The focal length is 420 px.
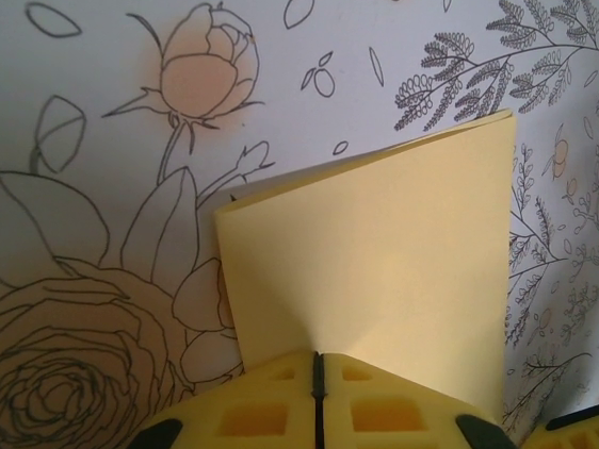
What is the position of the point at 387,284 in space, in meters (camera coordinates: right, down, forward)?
(0.022, 0.015, 0.104)

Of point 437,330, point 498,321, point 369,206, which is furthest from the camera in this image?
point 498,321

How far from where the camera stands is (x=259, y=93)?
0.07 metres

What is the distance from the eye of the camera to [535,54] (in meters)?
0.12

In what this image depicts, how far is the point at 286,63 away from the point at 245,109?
0.039 feet

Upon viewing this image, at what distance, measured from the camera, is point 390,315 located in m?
0.11

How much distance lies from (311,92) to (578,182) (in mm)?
134

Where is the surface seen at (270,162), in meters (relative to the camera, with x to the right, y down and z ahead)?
(-0.005, -0.012, 0.078)

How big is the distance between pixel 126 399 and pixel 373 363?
0.06 metres

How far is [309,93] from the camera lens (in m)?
0.08

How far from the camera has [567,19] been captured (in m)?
0.13

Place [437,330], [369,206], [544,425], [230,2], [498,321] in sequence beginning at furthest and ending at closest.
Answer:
[544,425], [498,321], [437,330], [369,206], [230,2]

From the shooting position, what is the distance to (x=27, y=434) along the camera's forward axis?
64 mm

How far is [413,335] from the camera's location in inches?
4.55

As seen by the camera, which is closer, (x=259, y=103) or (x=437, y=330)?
(x=259, y=103)

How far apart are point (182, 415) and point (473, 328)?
0.10 m

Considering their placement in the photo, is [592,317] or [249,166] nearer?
[249,166]

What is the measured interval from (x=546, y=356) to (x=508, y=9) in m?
0.14

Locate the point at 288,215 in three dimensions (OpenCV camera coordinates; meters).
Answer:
(-0.002, -0.002, 0.082)

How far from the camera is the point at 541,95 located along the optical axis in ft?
0.42

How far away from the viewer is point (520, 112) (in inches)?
4.89

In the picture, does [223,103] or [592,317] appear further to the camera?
[592,317]

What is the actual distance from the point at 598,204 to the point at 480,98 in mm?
107
